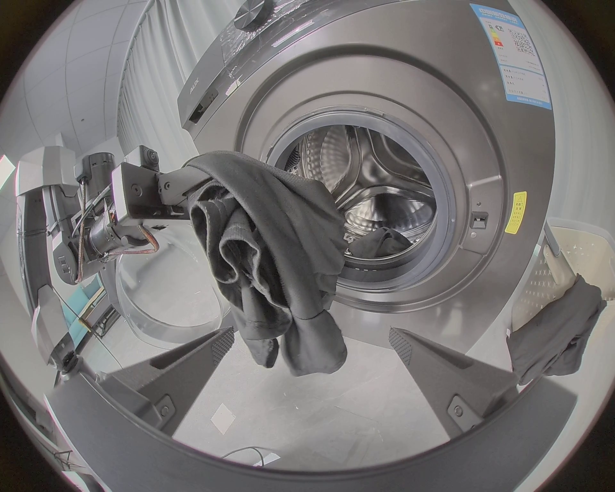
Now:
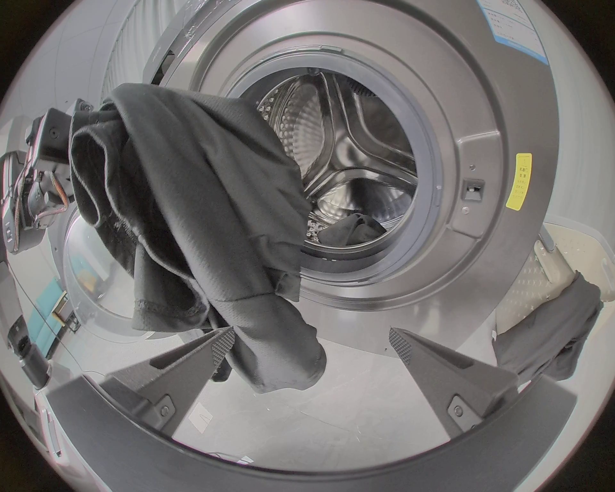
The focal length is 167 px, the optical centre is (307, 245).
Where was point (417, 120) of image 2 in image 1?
[438, 172]
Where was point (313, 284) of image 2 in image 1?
[348, 292]
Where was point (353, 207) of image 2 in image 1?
[377, 217]
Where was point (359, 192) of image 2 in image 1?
[382, 204]
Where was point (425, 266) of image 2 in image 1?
[443, 276]
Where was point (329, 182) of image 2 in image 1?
[356, 197]
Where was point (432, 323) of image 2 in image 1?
[455, 321]
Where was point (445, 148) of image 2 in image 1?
[458, 190]
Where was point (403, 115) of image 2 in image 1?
[427, 168]
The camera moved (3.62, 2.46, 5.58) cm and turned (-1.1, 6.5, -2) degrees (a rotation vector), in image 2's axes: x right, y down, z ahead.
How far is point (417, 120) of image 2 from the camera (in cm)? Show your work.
In image 1: (438, 172)
Lens distortion: too large to triangulate
Estimated depth ~ 10.0 cm
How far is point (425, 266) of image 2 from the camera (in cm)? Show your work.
In image 1: (443, 276)
Lens distortion: too large to triangulate
Estimated depth ~ 18.5 cm
